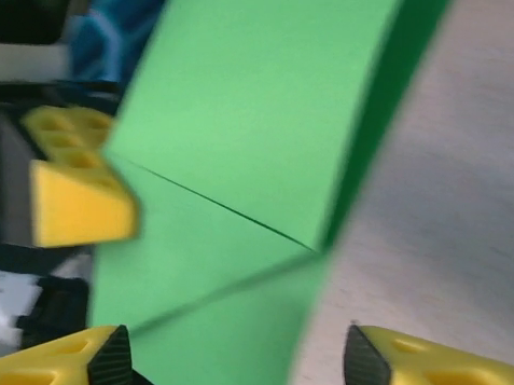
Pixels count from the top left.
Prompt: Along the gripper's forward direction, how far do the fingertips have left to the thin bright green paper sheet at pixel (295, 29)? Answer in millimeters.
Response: 53 mm

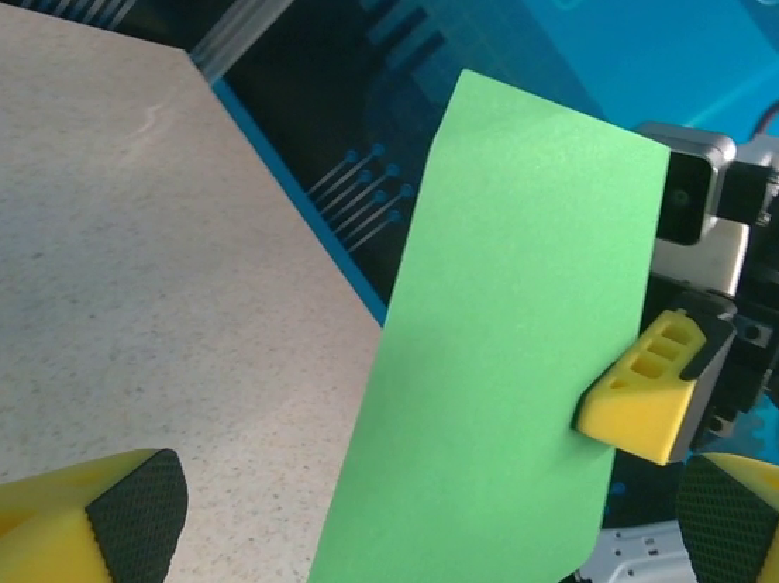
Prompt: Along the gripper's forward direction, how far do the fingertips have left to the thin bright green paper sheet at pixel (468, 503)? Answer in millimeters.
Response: 45 mm

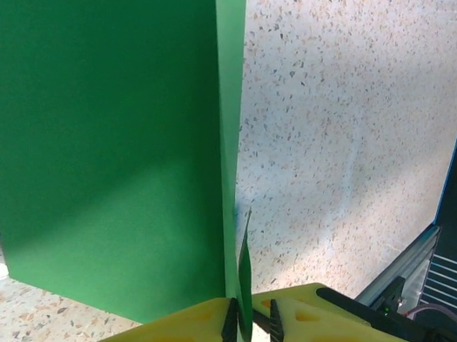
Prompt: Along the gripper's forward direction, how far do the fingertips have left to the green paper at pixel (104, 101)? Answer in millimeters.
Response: 39 mm

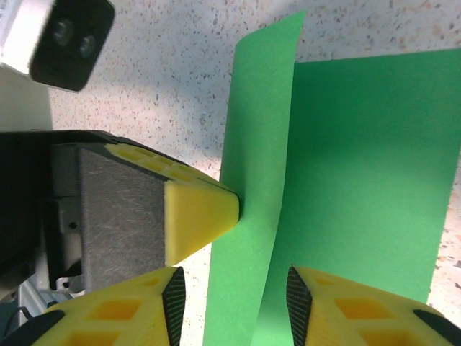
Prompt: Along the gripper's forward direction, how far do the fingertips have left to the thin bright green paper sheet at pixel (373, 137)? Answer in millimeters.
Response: 68 mm

